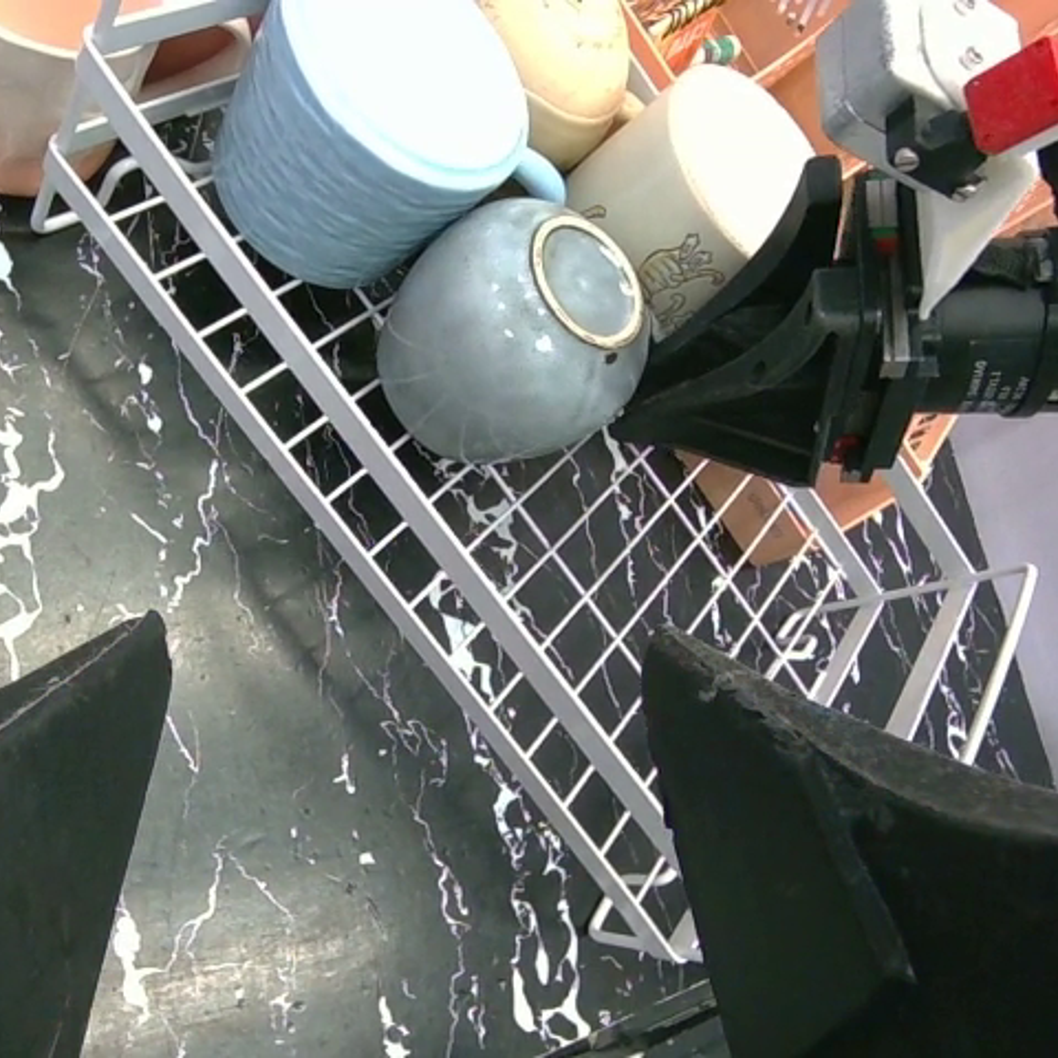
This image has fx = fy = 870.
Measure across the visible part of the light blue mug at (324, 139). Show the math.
Actual size ~ 12.0 cm
Edges: (216, 185), (511, 62)
Size in the image = sqrt((511 - 216)**2 + (185 - 62)**2) = 320 px
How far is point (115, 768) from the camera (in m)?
0.125
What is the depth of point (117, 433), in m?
0.343
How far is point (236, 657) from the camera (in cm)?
34.4
